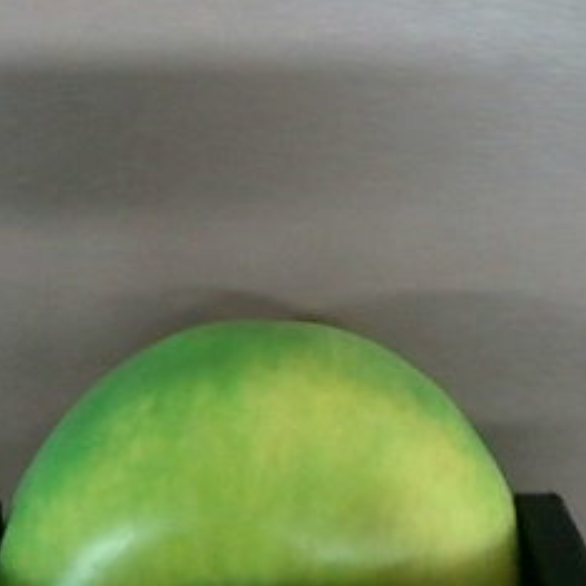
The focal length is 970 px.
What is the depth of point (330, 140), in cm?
17.8
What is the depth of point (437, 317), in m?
0.182
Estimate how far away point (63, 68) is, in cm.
17.8
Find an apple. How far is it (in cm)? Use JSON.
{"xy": [258, 562], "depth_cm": 12.2}
